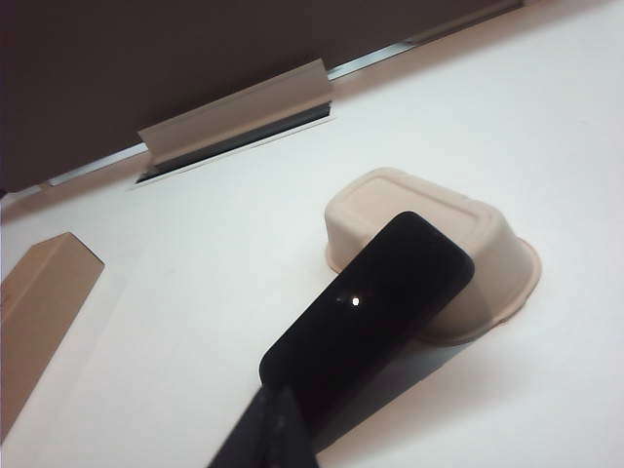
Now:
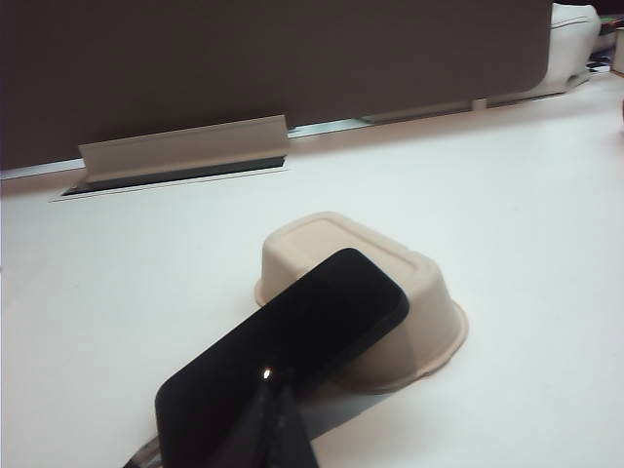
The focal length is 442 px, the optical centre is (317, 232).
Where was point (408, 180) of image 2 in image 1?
[462, 107]
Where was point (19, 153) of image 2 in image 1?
[89, 149]
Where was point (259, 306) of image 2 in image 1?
[335, 274]
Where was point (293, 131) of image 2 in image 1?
[333, 71]
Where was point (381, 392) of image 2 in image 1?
[460, 343]
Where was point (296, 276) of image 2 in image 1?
[361, 244]
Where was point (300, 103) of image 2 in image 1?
[336, 41]
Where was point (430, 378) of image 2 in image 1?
[507, 324]
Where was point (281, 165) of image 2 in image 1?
[327, 114]
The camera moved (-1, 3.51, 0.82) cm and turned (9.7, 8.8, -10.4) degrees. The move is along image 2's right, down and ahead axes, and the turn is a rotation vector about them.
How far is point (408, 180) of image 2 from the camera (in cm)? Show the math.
In image 1: (462, 107)
Lens distortion: small
Without the rotation = (462, 107) rotated by (-9.7, -8.8, 10.4) degrees = (399, 208)
Parallax in y = 208 - 180 = 28 px
Pixels from centre = 208 - 232 = -24 px
Depth = (focal length · move down - pixels from centre · move ahead) / parallax = (442 · 3.51 - (-24) · 0.82) / 28 = (1551.42 - (-19.68)) / 28 = 1571.1 / 28 = 56.1 cm
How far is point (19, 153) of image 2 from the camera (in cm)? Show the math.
In image 1: (89, 149)
Lens distortion: small
Without the rotation = (89, 149) rotated by (-9.7, -8.8, 10.4) degrees = (17, 172)
Parallax in y = 172 - 153 = 19 px
Pixels from centre = 172 - 232 = -60 px
Depth = (focal length · move down - pixels from centre · move ahead) / parallax = (442 · 3.51 - (-60) · 0.82) / 19 = (1551.42 - (-49.2)) / 19 = 1600.62 / 19 = 84.2 cm
